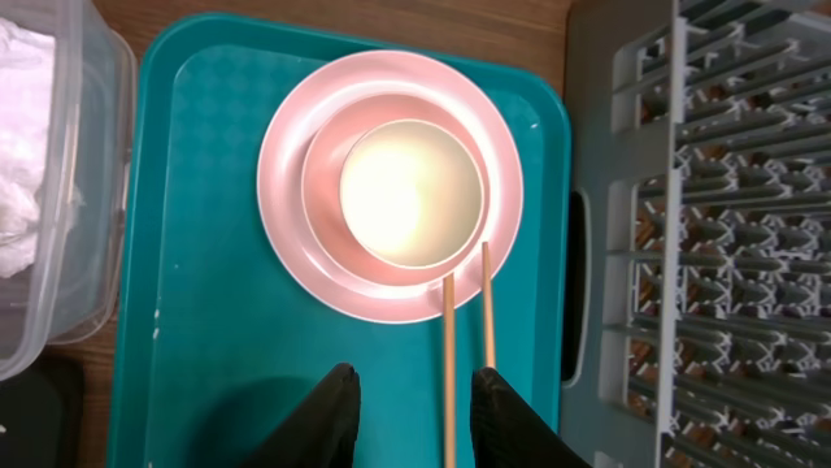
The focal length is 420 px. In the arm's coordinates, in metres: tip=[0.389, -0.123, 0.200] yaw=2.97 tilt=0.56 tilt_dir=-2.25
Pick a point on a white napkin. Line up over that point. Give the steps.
White napkin: at (20, 195)
Where the gripper would land: (330, 294)
Offset right in the image: about -0.165 m
Offset up in the image: about 0.058 m
Image right, in the arm's axes = (cos(yaw), sin(yaw)) = (cos(2.97), sin(2.97)) = (-0.985, 0.171)
Image up, in the arm's axes = (-sin(yaw), cos(yaw)) = (-0.171, -0.985)
Move = offset right * image right + offset up * image up = -0.165 * (-0.985, 0.171) + 0.058 * (-0.171, -0.985) = (0.153, -0.085) m
Goal = tip + move = (0.389, -0.123) + (0.153, -0.085) = (0.542, -0.208) m
Distance to move = sqrt(0.153^2 + (-0.085)^2) = 0.175 m
Lined up before the move (within 0.02 m)? 0.175 >= 0.02, so no
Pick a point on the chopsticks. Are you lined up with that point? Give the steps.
Chopsticks: at (447, 364)
Where the gripper would land: (330, 294)
Offset right in the image: about 0.080 m
Offset up in the image: about -0.049 m
Image right, in the arm's axes = (cos(yaw), sin(yaw)) = (cos(2.97), sin(2.97)) = (-0.985, 0.171)
Image up, in the arm's axes = (-sin(yaw), cos(yaw)) = (-0.171, -0.985)
Move = offset right * image right + offset up * image up = 0.080 * (-0.985, 0.171) + (-0.049) * (-0.171, -0.985) = (-0.070, 0.062) m
Goal = tip + move = (0.389, -0.123) + (-0.070, 0.062) = (0.319, -0.061) m
Distance to move = sqrt((-0.070)^2 + 0.062^2) = 0.094 m
Lined up (within 0.02 m)? 0.094 >= 0.02, so no
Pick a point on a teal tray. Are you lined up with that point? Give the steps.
Teal tray: at (195, 260)
Where the gripper would land: (330, 294)
Offset right in the image: about -0.084 m
Offset up in the image: about 0.022 m
Image right, in the arm's axes = (cos(yaw), sin(yaw)) = (cos(2.97), sin(2.97)) = (-0.985, 0.171)
Image up, in the arm's axes = (-sin(yaw), cos(yaw)) = (-0.171, -0.985)
Move = offset right * image right + offset up * image up = -0.084 * (-0.985, 0.171) + 0.022 * (-0.171, -0.985) = (0.079, -0.036) m
Goal = tip + move = (0.389, -0.123) + (0.079, -0.036) = (0.468, -0.159) m
Distance to move = sqrt(0.079^2 + (-0.036)^2) = 0.087 m
Lined up (within 0.02 m)? 0.087 >= 0.02, so no
